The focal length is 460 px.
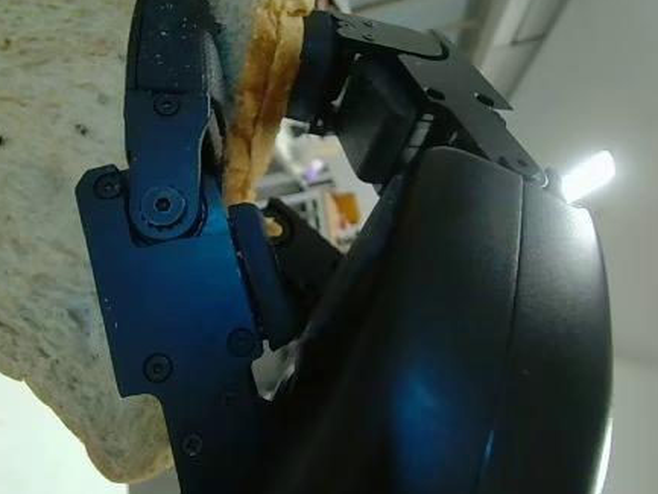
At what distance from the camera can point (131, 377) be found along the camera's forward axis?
68mm

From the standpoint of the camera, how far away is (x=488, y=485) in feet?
0.169

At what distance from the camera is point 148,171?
2.86 inches

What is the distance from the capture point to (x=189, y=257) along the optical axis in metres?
0.072

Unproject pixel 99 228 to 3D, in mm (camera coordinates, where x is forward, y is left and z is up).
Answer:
(71, 37, 3)

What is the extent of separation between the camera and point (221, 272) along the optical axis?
7.2cm

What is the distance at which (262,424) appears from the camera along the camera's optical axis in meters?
0.068

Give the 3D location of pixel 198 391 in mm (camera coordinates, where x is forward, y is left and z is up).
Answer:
(69, 20, -22)

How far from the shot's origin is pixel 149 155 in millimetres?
73

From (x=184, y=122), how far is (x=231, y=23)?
0.101 ft

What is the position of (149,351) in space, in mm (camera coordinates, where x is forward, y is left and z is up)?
(69, 28, -16)

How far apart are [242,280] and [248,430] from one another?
0.91 inches

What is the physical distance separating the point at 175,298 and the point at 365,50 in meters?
0.070

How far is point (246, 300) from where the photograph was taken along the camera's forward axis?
0.072 meters

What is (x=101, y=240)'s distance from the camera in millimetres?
71
